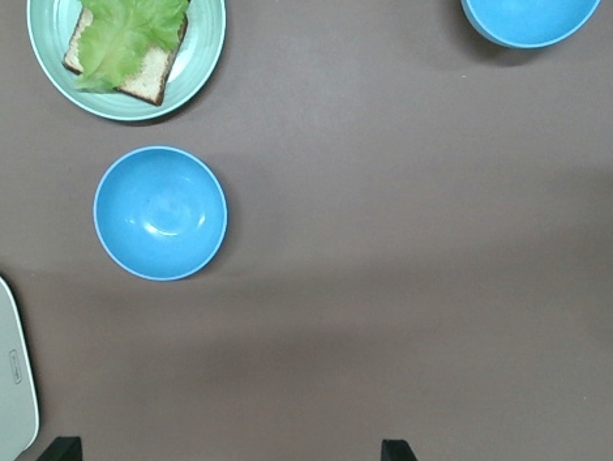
1. Next, the distance between the point at (385, 103) and the point at (51, 334). In inches, please. Return JSON.
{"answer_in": 18.0}
2. Next, the distance between the point at (123, 453) and the point at (408, 22). In inches, please. Return JSON.
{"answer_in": 23.1}
3. Next, the distance between the point at (569, 353) and the point at (363, 152). In inches, please. Return JSON.
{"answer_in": 13.2}
